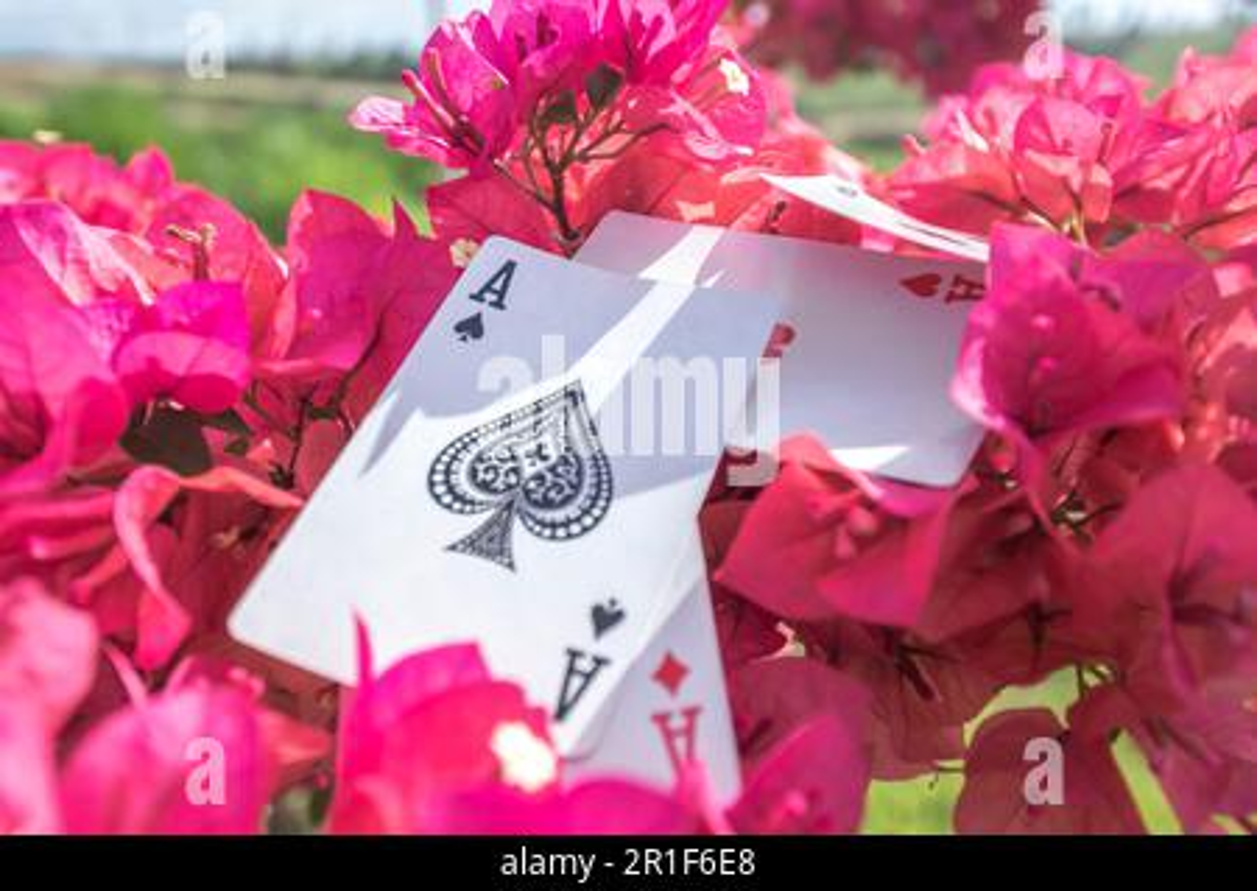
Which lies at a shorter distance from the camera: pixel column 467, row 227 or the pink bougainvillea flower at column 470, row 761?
The pink bougainvillea flower at column 470, row 761
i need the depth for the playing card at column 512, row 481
About 0.381 meters
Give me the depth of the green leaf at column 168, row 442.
About 0.382 meters
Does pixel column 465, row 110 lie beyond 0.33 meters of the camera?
Yes
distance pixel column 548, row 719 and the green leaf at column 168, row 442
About 0.088 meters
